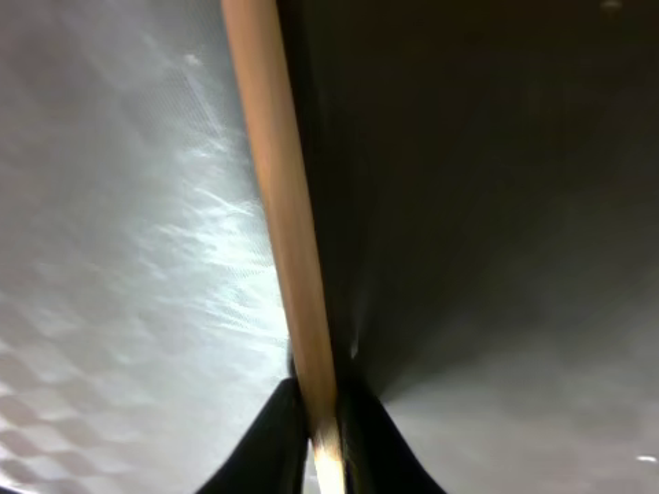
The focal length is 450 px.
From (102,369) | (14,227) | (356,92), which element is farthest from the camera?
(102,369)

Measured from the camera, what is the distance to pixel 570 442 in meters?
0.099

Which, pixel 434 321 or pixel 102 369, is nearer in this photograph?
pixel 434 321

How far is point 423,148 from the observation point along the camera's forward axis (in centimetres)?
6.7

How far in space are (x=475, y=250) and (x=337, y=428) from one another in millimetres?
47

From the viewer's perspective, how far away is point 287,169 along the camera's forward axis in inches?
2.66

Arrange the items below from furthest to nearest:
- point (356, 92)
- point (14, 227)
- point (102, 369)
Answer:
1. point (102, 369)
2. point (14, 227)
3. point (356, 92)

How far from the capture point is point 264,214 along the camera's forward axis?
0.250ft

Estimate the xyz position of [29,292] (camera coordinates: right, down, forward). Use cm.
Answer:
(-6.5, 1.0, 9.4)

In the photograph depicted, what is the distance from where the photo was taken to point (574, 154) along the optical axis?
6.5cm

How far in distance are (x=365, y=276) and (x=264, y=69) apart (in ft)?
0.128

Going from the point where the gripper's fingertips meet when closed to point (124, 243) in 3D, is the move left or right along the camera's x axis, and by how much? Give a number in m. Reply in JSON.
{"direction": "left", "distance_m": 0.036}

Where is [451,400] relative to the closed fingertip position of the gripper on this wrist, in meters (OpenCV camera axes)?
(0.030, -0.001, 0.001)

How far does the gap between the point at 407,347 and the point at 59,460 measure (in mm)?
117

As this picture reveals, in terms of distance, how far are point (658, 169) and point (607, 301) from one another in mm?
24

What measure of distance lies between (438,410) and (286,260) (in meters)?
0.052

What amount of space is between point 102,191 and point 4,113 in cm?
1.9

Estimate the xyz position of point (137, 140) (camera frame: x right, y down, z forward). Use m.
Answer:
(-0.031, -0.017, 0.071)

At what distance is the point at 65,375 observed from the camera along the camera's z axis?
0.357 feet

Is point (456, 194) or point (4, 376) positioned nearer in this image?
point (456, 194)

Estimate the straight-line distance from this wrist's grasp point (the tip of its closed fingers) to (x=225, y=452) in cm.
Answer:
4.0

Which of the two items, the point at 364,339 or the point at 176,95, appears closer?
the point at 176,95

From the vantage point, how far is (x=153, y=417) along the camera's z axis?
11.4 centimetres

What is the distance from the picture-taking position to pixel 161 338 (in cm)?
9.7

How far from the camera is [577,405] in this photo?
0.092 meters

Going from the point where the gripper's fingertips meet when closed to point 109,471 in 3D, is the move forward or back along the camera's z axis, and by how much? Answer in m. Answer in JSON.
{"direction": "forward", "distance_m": 0.038}

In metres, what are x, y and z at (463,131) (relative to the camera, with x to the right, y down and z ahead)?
(0.019, -0.017, 0.065)
